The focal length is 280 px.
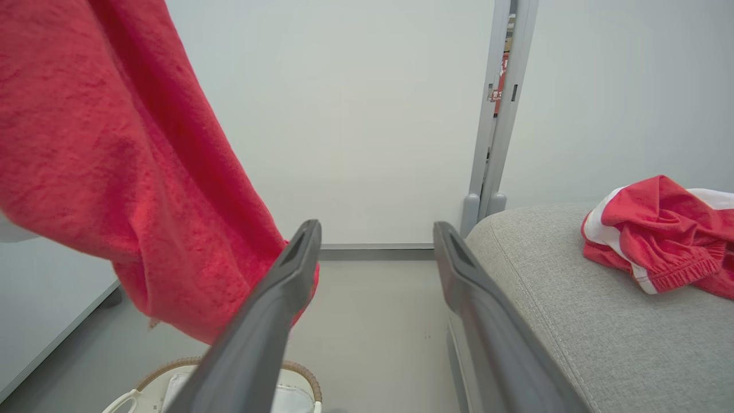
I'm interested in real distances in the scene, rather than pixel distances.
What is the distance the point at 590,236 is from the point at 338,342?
0.53 metres

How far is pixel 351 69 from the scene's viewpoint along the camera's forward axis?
60.8cm

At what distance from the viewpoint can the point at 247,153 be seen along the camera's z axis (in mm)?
710

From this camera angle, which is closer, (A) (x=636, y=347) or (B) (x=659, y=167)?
(A) (x=636, y=347)

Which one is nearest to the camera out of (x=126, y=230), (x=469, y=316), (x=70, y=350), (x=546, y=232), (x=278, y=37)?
(x=469, y=316)

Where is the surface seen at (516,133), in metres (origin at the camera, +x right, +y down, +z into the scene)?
(0.355, -0.171, 0.658)

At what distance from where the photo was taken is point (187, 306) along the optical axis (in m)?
0.17

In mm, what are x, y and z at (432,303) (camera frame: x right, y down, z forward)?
(170, 251, 722)

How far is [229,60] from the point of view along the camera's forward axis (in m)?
0.60

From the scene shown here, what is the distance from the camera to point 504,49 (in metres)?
0.58

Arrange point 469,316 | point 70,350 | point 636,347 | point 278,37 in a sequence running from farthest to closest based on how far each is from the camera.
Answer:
1. point 70,350
2. point 278,37
3. point 636,347
4. point 469,316

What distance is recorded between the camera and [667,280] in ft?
0.78

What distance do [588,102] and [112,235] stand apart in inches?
32.43

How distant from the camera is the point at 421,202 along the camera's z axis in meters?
0.75

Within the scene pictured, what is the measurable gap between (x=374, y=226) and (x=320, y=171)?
21.6cm

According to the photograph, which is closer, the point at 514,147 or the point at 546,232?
the point at 546,232

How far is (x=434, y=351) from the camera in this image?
60.8cm

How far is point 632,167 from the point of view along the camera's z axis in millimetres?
677

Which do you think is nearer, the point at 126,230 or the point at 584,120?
the point at 126,230

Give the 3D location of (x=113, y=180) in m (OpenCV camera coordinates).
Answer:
(-0.124, -0.012, 0.134)

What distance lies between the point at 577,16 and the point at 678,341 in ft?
1.98

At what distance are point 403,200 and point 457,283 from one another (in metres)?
0.68

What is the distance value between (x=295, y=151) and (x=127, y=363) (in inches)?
24.39
